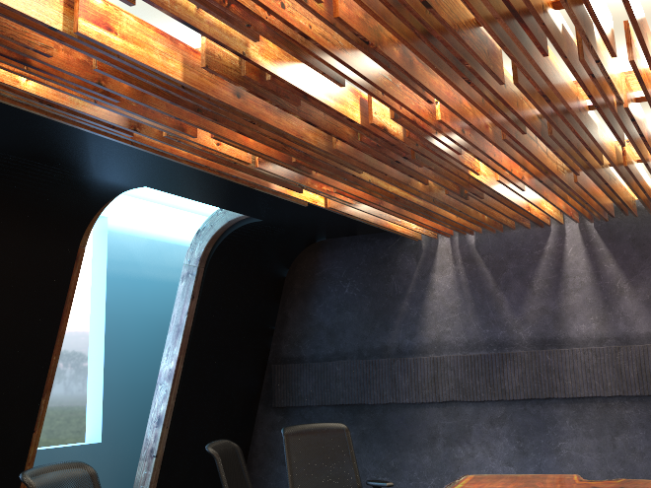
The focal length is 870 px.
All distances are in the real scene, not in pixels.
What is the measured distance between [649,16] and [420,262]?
447 centimetres

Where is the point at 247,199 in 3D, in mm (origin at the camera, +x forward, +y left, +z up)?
(7277, 657, 376)

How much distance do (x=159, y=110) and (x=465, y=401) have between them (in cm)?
533

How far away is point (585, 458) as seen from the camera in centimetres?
816

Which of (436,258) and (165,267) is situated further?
(165,267)

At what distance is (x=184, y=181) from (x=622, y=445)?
464 cm

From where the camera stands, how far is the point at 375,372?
9180 mm

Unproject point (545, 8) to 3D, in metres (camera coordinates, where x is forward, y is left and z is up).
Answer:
(3.55, -0.93, 0.99)

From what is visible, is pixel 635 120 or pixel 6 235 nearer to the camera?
pixel 635 120

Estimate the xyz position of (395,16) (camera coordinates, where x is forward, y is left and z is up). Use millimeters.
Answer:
(3509, -288, 944)

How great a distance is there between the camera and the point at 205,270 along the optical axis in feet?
27.8

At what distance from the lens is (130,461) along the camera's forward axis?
908cm

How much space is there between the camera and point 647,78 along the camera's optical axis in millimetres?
4507

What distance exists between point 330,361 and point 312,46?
6.10 m

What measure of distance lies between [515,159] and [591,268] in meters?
3.01

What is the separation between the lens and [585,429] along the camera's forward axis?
819 centimetres

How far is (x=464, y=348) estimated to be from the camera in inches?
346

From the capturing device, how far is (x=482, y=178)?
254 inches

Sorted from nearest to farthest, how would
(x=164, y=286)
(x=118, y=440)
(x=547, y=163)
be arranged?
1. (x=547, y=163)
2. (x=118, y=440)
3. (x=164, y=286)

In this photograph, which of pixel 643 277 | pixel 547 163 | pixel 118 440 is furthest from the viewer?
pixel 118 440

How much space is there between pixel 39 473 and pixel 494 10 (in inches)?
104

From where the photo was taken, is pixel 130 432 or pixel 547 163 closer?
pixel 547 163

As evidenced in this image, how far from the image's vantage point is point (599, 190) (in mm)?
7449
